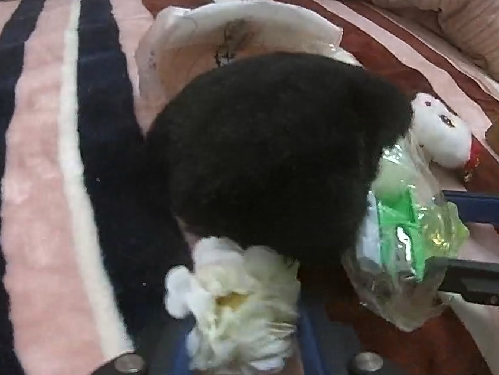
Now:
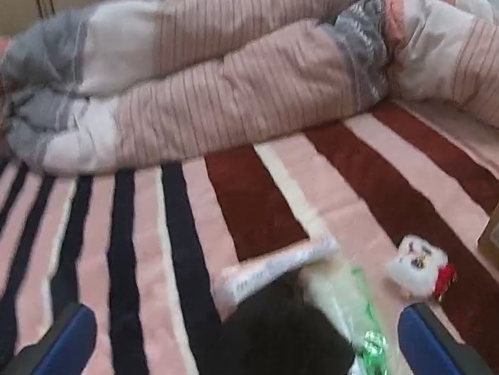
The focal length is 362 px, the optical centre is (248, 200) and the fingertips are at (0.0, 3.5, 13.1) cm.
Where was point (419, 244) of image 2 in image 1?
[438, 104]
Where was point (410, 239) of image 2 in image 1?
[423, 96]
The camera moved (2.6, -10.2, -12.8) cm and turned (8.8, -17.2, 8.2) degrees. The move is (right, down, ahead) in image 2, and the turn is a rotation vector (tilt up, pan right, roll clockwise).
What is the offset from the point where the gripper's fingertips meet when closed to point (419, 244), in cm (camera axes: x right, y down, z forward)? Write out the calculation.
Match in image 1: (438, 104)
Lens distortion: significant, but it mostly cancels in the depth
With the camera's turn undone = (438, 104) rotated by (-8.8, 17.2, -8.2) degrees = (579, 107)
Shift in x = 579 - 419 = 160 px
Pixels from centre = 579 - 248 = 331 px
Depth = (focal length * move right - pixels from centre * move ahead) / shift = (362 * 2.6 - 331 * (-12.8)) / 160 = (941.2 - (-4236.8)) / 160 = 5178 / 160 = 32.4 cm
Right of the camera ≈ 16.7 cm
Down from the camera ≈ 4.3 cm
Offset = (right, down, depth) - fingertips = (16.7, 4.3, 32.4) - (0.0, 3.5, 13.1) = (16.7, 0.8, 19.3) cm
Would the fingertips close on that exact spot? no
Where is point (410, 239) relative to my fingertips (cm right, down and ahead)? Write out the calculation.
Match in image 1: (423, 96)
Lens distortion: significant, but it mostly cancels in the depth
With the camera's turn undone = (423, 96) rotated by (-8.8, 17.2, -8.2) degrees = (556, 102)
Shift in x = 556 - 410 = 146 px
Pixels from centre = 556 - 248 = 308 px
Depth = (focal length * move right - pixels from centre * move ahead) / shift = (362 * 2.6 - 308 * (-12.8)) / 146 = (941.2 - (-3942.4)) / 146 = 4883.6 / 146 = 33.4 cm
Right of the camera ≈ 16.1 cm
Down from the camera ≈ 3.9 cm
Offset = (right, down, depth) - fingertips = (16.1, 3.9, 33.4) - (0.0, 3.5, 13.1) = (16.1, 0.4, 20.3) cm
Would the fingertips close on that exact spot? no
